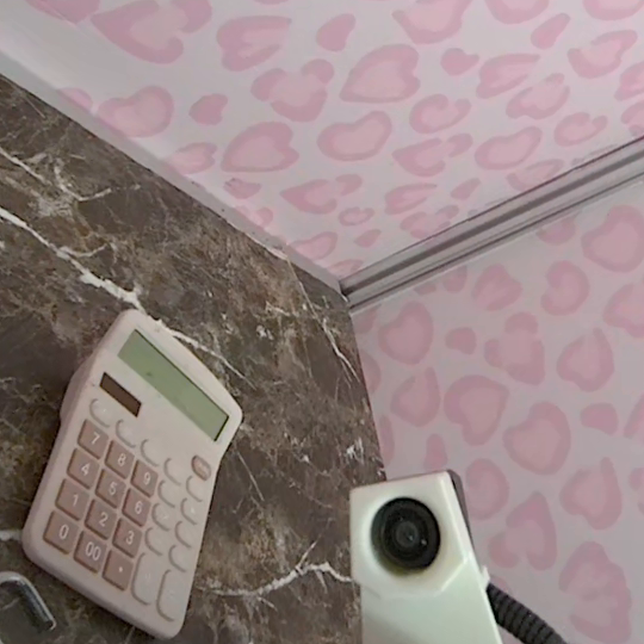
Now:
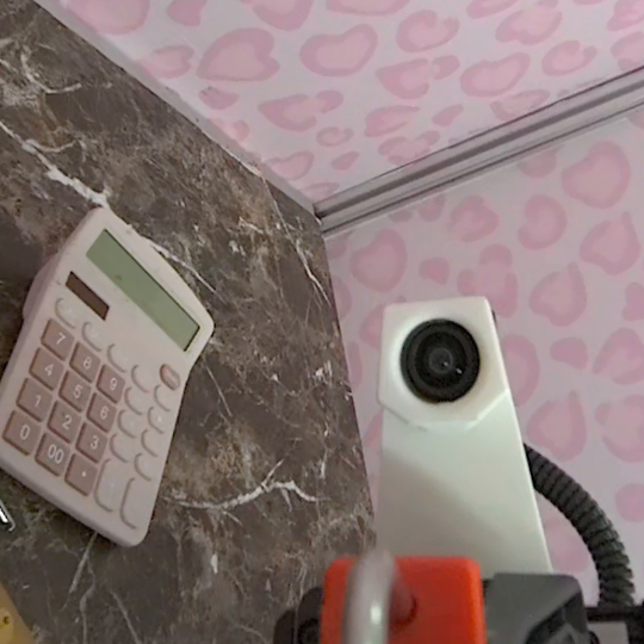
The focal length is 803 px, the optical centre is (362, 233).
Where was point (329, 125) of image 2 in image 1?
[350, 206]
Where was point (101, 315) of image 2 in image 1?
[134, 412]
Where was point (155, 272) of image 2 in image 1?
[184, 366]
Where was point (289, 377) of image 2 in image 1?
[319, 457]
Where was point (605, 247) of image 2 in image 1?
[628, 310]
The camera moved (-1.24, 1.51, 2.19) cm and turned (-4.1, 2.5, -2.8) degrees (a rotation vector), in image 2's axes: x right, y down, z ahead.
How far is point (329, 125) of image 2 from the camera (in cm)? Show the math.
In image 1: (350, 206)
Lens distortion: small, but non-square pixels can throw off triangulation
Depth by eye ≈ 82.9 cm
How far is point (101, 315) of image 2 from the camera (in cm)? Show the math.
In image 1: (134, 412)
Lens distortion: small, but non-square pixels can throw off triangulation
Depth by eye ≈ 45.7 cm
